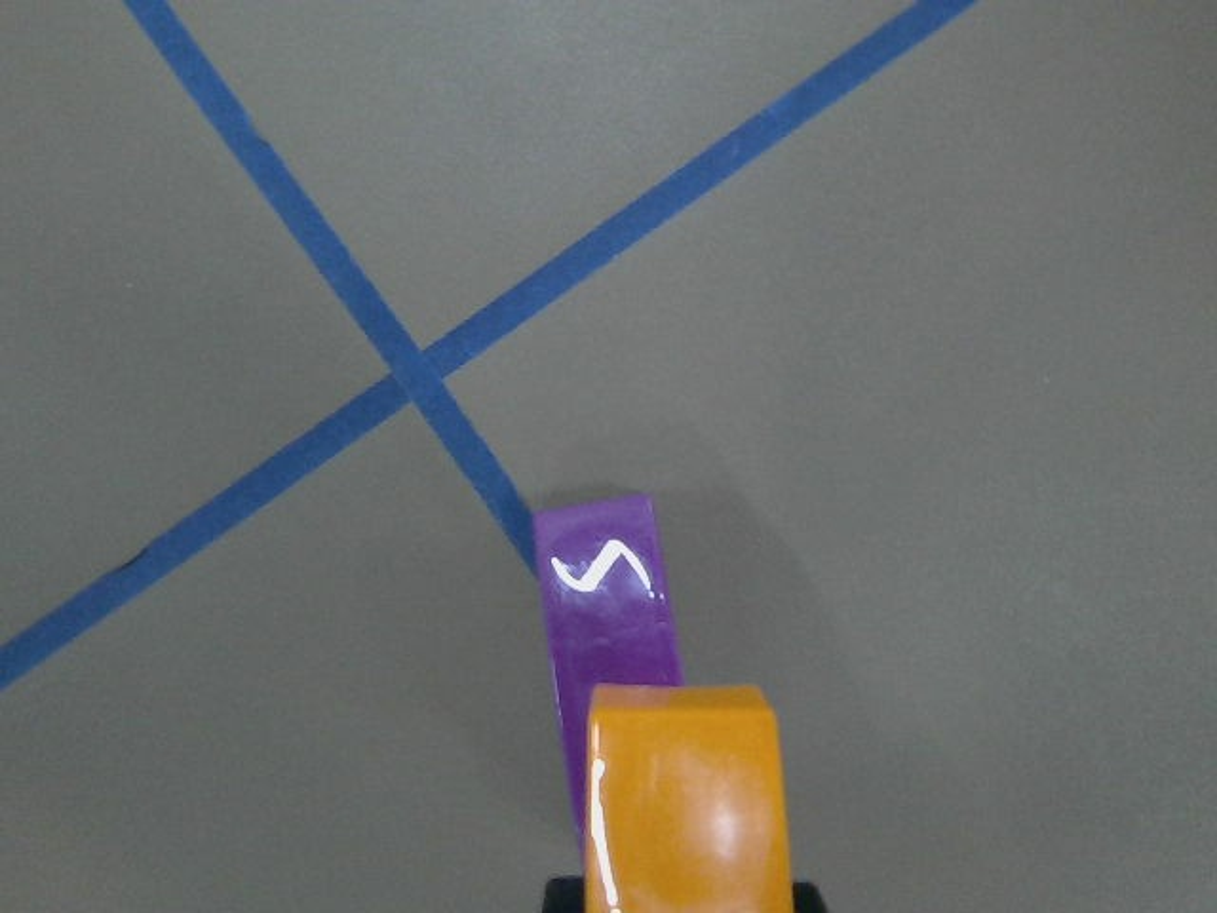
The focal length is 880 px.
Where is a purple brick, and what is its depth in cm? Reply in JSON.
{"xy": [609, 602], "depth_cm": 21.2}
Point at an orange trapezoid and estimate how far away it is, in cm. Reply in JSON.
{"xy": [687, 809], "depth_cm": 13.6}
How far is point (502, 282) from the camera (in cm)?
24.3
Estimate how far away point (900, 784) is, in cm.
23.7
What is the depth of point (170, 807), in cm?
24.1
